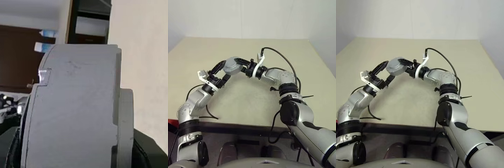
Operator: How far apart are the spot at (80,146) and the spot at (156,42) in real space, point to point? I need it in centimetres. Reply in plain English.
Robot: Somewhere around 31.3cm.
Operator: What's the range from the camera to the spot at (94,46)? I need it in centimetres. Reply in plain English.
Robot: Close to 10.0cm.
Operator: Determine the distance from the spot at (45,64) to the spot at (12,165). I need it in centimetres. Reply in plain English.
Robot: Looks like 3.5cm.
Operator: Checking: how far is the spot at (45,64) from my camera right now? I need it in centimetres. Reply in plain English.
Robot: Roughly 9.2cm.
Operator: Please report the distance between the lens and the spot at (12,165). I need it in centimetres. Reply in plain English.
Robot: Depth: 7.1cm.
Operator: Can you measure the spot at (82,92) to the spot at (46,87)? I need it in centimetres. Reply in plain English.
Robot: About 1.1cm, straight-line.
